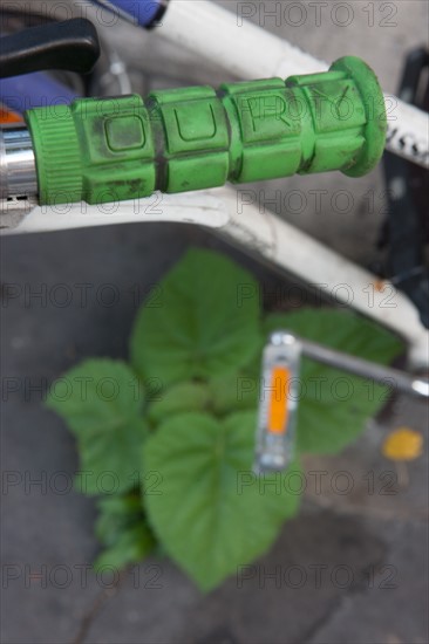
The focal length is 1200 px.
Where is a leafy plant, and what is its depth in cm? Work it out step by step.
Location: (205, 422)
Endpoints: (96, 562), (304, 309)
Apparent size = sqrt((304 - 96)**2 + (562 - 309)**2) = 328 px
True size ~ 37.9 cm
Depth = focal length * true size / apparent size = 1200 * 37.9 / 328 = 138.7 cm
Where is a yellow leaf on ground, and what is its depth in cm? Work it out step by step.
Location: (403, 444)
Endpoints: (382, 450), (422, 439)
Apparent size = sqrt((422 - 382)**2 + (450 - 439)**2) = 41 px
True size ~ 5.2 cm
Depth = focal length * true size / apparent size = 1200 * 5.2 / 41 = 152.2 cm
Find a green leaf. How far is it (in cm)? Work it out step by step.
Location: (212, 494)
Endpoints: (191, 415), (233, 571)
Apparent size = sqrt((233 - 191)**2 + (571 - 415)**2) = 162 px
True size ~ 18.2 cm
Depth = focal length * true size / apparent size = 1200 * 18.2 / 162 = 134.8 cm
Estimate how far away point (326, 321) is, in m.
1.38
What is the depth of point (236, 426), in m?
1.35
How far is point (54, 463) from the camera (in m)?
1.47
